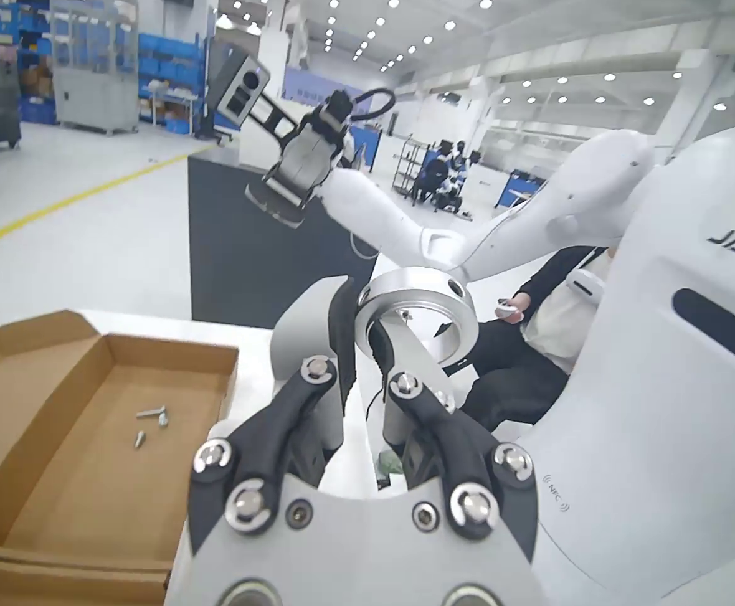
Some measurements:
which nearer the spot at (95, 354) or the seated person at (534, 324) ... the spot at (95, 354)
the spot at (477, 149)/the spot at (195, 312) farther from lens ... the spot at (477, 149)
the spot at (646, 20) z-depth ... 14.1 feet
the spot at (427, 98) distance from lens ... 21.5 feet
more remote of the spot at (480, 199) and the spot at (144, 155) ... the spot at (480, 199)
